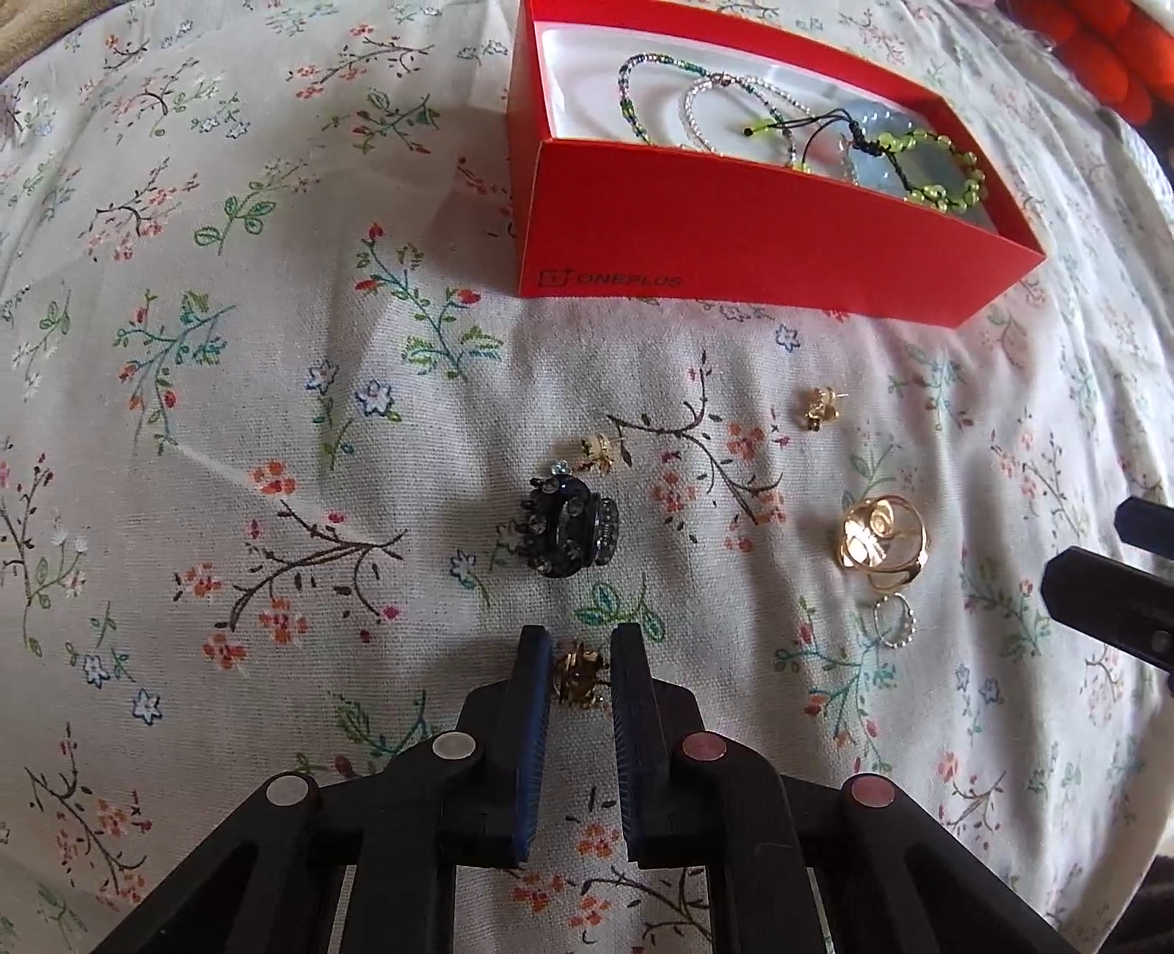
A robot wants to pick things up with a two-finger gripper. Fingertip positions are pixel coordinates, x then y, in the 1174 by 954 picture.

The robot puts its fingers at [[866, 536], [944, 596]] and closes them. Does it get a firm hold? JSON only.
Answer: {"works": true}

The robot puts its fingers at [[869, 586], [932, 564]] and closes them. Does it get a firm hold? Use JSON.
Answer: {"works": false, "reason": "slips"}

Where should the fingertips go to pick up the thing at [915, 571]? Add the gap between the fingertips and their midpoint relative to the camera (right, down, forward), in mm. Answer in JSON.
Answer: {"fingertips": [[889, 528], [934, 580]], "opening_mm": 25, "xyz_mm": [100, 19, 144]}

